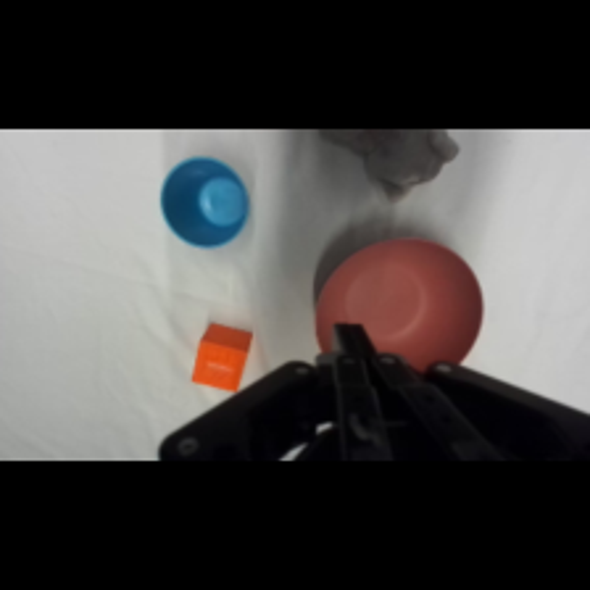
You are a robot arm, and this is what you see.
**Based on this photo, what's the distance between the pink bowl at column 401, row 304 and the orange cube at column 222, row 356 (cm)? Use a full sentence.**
The estimated distance from the orange cube at column 222, row 356 to the pink bowl at column 401, row 304 is 22.2 centimetres.

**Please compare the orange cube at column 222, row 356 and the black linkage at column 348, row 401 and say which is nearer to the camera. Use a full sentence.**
Measured from the camera, the closer of the orange cube at column 222, row 356 and the black linkage at column 348, row 401 is the black linkage.

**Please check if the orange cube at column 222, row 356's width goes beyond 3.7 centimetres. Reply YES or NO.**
YES.

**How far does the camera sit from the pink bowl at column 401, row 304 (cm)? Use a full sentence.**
The range from the camera to the pink bowl at column 401, row 304 is 38.9 centimetres.

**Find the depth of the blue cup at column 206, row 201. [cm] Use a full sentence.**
The distance from the camera to the blue cup at column 206, row 201 is 35.7 centimetres.

